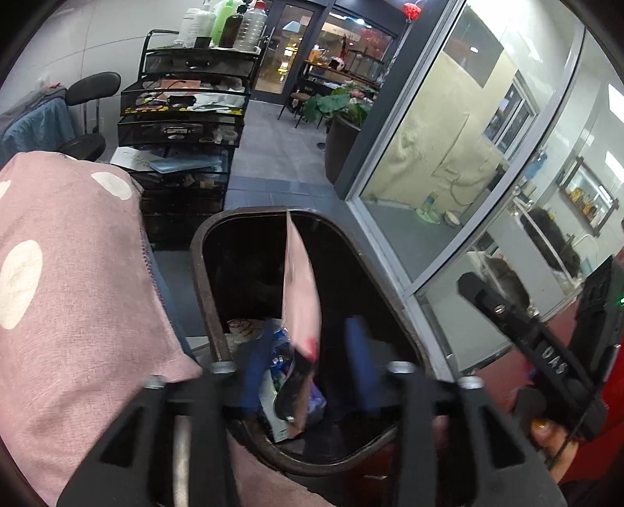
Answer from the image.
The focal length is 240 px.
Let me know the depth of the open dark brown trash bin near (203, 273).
approx. 0.7 feet
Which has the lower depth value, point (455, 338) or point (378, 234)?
point (455, 338)
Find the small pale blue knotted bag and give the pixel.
not in view
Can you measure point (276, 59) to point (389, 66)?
approx. 6.7 feet
